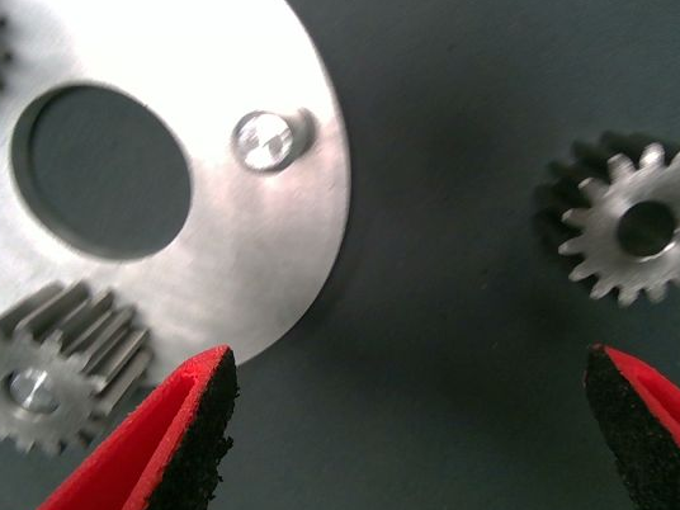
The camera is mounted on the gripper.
Operator: The bare pin at (265, 142) is how far from the disc at (113, 50)? In meters, please. Return JSON.
Robot: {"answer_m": 0.046}
Operator: Check whether the disc at (113, 50) lies at a greater depth than pixel (626, 462). Return JSON.
Robot: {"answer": true}
Operator: What's the z-distance of the seated gear at (47, 379) from the camera? In meters, please. Return JSON.
Robot: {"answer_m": 0.130}
Operator: Please report the distance between the lens and the bare pin at (265, 142). In meters, please. Return JSON.
Robot: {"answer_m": 0.128}
